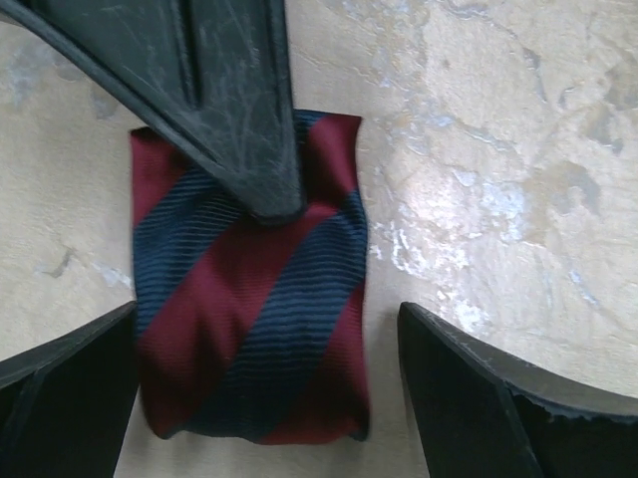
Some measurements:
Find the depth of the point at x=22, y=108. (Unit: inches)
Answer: Around 6.7in
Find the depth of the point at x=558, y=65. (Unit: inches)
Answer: Around 7.3in
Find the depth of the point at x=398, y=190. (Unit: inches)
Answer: Around 6.6in
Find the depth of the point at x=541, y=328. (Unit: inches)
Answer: Around 6.2in
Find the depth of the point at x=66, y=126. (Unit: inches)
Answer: Around 6.7in
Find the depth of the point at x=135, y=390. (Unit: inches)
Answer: Around 5.1in
